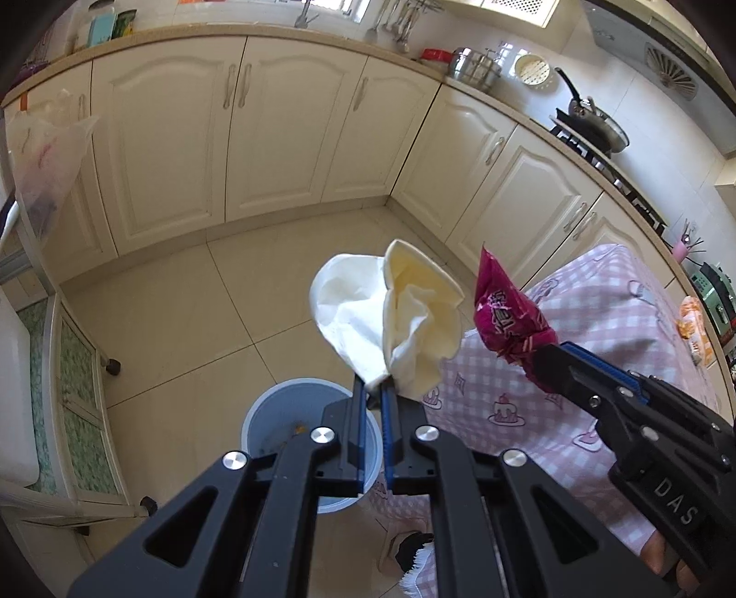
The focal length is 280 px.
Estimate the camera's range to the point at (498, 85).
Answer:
1151 mm
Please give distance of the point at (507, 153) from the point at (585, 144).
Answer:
362 mm
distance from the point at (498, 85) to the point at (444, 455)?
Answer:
1869 mm
